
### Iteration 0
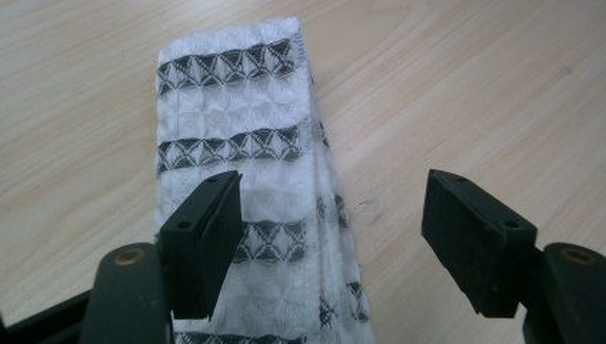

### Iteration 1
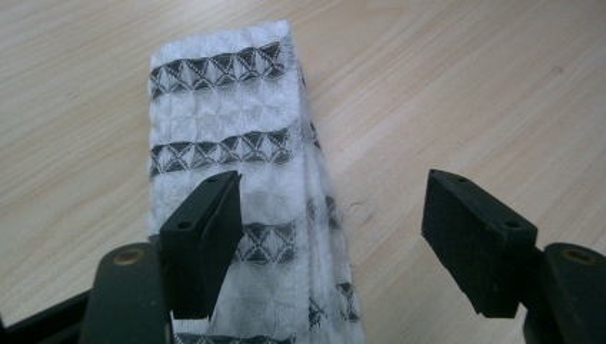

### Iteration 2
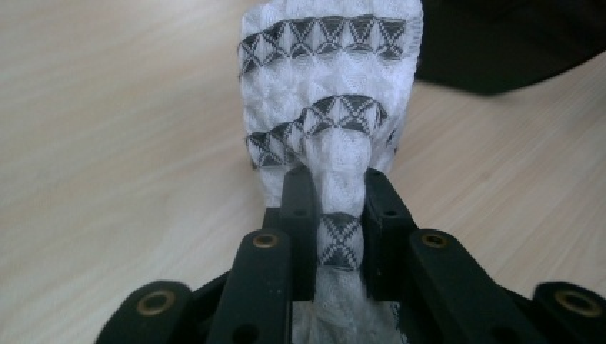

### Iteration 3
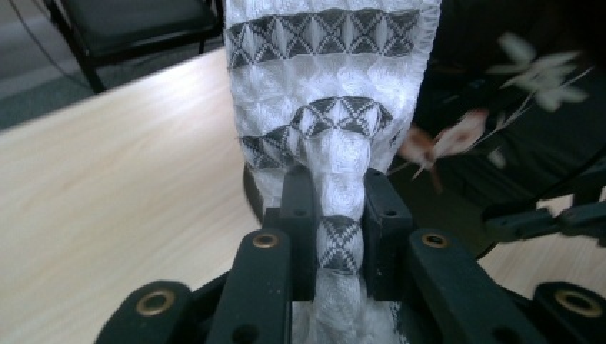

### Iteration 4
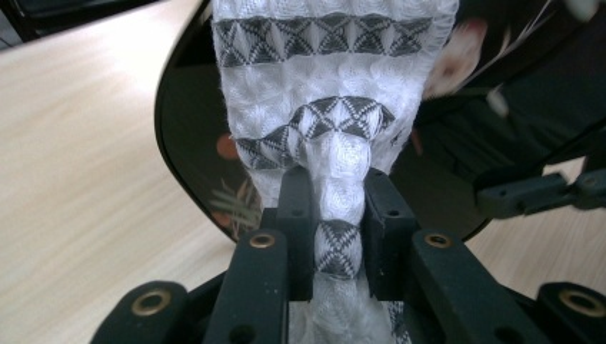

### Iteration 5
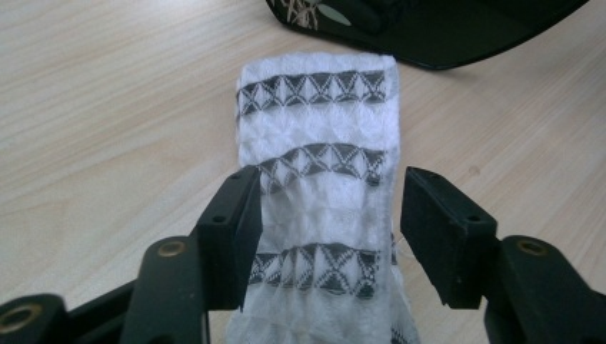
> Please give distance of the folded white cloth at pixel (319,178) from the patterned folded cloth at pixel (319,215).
0.013 metres
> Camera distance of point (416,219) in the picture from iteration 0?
0.140 metres
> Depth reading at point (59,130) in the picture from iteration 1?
0.154 metres
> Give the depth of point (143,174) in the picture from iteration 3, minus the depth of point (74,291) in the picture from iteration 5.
0.212 metres
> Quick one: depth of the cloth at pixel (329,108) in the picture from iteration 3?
0.084 metres
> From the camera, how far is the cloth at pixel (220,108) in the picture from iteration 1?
0.131 metres
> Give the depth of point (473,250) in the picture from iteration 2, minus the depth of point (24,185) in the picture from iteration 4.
-0.063 metres
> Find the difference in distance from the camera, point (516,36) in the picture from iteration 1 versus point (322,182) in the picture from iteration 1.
0.053 metres
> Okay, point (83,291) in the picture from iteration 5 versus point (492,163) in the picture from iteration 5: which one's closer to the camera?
point (83,291) in the picture from iteration 5
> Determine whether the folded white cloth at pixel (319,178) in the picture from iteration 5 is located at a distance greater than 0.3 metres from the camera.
no
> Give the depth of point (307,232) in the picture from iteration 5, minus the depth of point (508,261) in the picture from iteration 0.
0.038 metres
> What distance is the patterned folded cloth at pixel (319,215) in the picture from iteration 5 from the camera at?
0.101 metres
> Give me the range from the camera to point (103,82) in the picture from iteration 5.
0.161 metres
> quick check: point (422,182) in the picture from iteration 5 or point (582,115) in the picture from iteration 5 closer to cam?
point (422,182) in the picture from iteration 5
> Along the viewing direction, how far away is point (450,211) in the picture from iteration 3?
0.217 metres
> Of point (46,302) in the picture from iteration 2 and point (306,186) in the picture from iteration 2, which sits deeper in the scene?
point (46,302) in the picture from iteration 2
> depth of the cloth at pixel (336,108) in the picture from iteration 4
0.085 metres
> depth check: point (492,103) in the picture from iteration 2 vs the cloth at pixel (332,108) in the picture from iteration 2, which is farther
point (492,103) in the picture from iteration 2
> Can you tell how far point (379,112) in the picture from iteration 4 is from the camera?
0.087 metres
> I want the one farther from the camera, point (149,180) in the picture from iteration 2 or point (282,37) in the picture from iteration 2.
point (149,180) in the picture from iteration 2
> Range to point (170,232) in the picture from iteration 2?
0.167 metres
